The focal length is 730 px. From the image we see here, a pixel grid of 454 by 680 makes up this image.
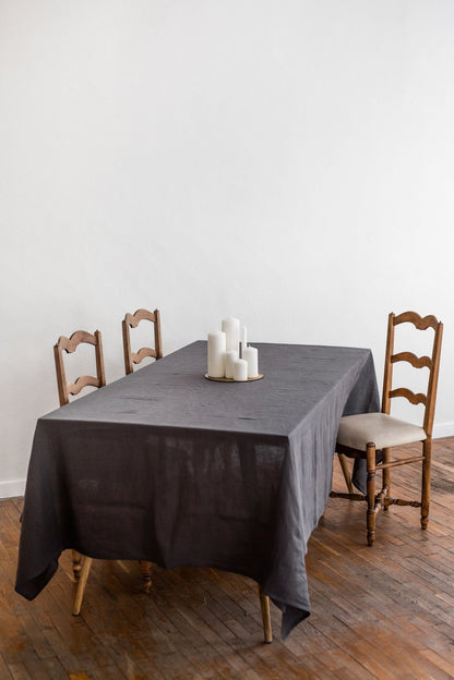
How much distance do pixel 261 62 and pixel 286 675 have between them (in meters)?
3.25

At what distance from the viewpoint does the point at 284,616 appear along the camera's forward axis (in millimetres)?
2283

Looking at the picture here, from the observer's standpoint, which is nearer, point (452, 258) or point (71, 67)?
point (71, 67)

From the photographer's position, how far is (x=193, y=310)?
4223 mm

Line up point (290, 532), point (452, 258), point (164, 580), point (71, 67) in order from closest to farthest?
point (290, 532), point (164, 580), point (71, 67), point (452, 258)

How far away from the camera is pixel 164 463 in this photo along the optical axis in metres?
2.39

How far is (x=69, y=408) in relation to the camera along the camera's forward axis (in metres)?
2.65

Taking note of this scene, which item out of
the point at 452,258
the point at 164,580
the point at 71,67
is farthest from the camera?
the point at 452,258

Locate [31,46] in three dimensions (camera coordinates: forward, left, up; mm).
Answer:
(3664, 980, 1472)

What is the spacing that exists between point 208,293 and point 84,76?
135 centimetres

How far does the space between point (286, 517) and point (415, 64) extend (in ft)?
11.0

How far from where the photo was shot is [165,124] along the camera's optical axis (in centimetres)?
401

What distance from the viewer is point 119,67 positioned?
12.7 feet

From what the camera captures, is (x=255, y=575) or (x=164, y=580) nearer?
(x=255, y=575)

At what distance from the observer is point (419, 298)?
15.8ft

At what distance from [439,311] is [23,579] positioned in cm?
334

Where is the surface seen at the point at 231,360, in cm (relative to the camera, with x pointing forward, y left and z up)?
(308, -2, -8)

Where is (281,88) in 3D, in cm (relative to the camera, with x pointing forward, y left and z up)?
(426, -31, 146)

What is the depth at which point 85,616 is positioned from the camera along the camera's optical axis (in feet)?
8.79

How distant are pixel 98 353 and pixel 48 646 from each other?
1.25m

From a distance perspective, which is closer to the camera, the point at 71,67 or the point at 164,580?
the point at 164,580

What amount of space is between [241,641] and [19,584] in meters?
0.78

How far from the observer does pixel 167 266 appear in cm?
412
